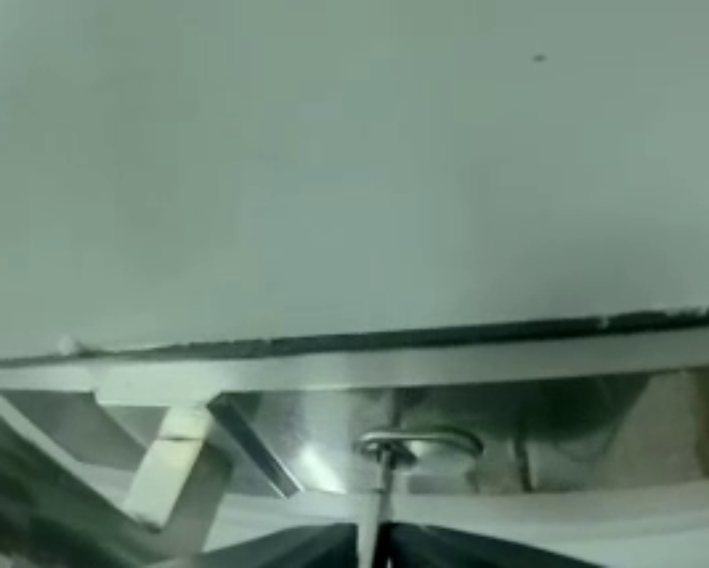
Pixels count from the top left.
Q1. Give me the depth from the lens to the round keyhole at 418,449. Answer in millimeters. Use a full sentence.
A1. The z-distance from the camera to the round keyhole at 418,449 is 116mm.

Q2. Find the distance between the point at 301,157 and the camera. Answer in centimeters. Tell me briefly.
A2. From the lens, the point at 301,157 is about 7.2cm away.

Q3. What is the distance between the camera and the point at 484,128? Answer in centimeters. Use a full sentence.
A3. In camera coordinates, the point at 484,128 has a depth of 6.3cm.

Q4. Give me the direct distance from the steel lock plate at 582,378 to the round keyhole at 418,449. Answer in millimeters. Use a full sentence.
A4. The distance separating the steel lock plate at 582,378 and the round keyhole at 418,449 is roughly 57mm.

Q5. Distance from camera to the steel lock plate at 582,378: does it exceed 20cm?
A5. No

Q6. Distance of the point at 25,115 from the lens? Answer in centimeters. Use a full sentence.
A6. Looking through the camera, the point at 25,115 is about 7.3cm away.

